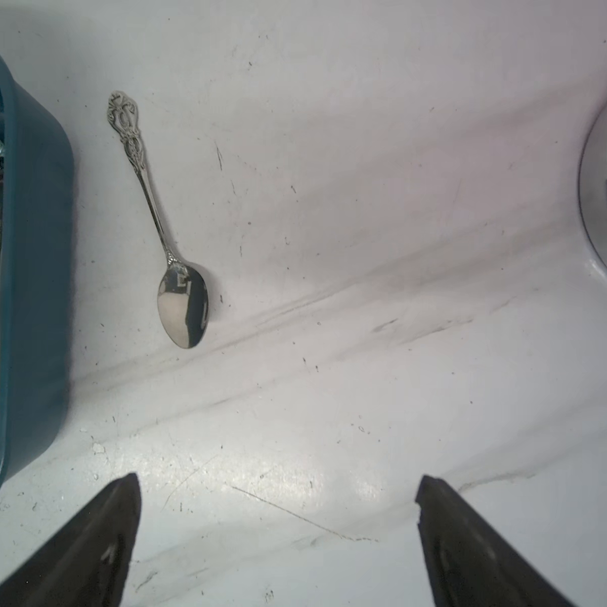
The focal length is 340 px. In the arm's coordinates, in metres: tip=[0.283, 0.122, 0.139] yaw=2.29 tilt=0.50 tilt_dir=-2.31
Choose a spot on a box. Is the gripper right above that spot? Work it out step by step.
Box: at (36, 210)
Spot straight below the gripper: (291, 393)
Error right in the image ~ -0.138 m
Error up in the image ~ 0.100 m
Image right, in the arm's axes = (cos(yaw), sin(yaw)) = (cos(2.29), sin(2.29)) = (-0.659, 0.752)
Image up, in the arm's axes = (-sin(yaw), cos(yaw)) = (-0.752, -0.659)
Move = error right * image right + error up * image up = -0.138 * (-0.659, 0.752) + 0.100 * (-0.752, -0.659) = (0.016, -0.170) m
Goal = tip + move = (0.283, 0.122) + (0.016, -0.170) = (0.299, -0.048) m
Length of the move = sqrt(0.016**2 + (-0.170)**2) = 0.171 m
Lined up (within 0.02 m)? 0.171 >= 0.02, so no
